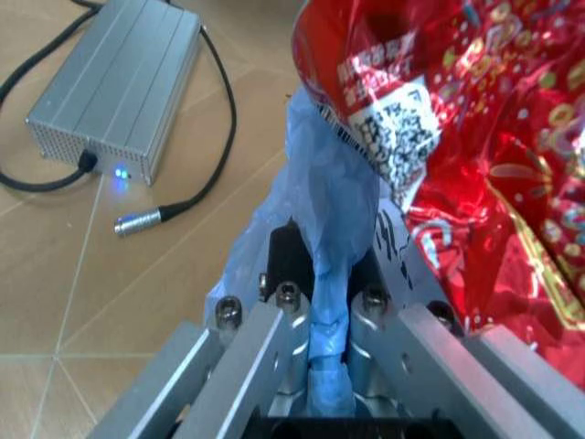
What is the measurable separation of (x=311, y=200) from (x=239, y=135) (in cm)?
37.5

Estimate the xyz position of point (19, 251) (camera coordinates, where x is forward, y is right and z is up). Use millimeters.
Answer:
(312, -288, -25)

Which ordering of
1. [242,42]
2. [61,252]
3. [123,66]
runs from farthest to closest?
1. [242,42]
2. [123,66]
3. [61,252]

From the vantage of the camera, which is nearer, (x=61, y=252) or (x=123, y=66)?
(x=61, y=252)

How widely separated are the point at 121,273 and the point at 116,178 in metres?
0.103

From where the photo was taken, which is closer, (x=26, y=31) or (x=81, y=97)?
(x=81, y=97)

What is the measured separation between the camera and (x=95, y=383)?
280 millimetres

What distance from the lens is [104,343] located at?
0.297 m

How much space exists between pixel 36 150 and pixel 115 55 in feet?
0.451

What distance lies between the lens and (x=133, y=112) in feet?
1.240

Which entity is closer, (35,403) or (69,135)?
(35,403)

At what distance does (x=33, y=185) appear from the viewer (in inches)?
12.91

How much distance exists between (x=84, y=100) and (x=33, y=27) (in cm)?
19.3

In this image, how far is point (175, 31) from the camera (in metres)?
0.465

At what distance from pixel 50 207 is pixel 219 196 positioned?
195mm

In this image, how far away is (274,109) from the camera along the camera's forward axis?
0.514 meters

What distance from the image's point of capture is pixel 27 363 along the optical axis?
0.274 metres

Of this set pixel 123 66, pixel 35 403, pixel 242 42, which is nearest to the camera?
pixel 35 403

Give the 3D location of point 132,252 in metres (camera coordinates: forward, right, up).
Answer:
(0.345, -0.185, -0.028)

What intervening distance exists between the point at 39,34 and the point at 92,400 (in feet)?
1.406

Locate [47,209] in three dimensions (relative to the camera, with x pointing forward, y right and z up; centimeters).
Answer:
(33.9, -27.9, 0.9)

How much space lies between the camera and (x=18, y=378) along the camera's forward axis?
26.8 centimetres

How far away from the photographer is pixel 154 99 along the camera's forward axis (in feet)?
1.300
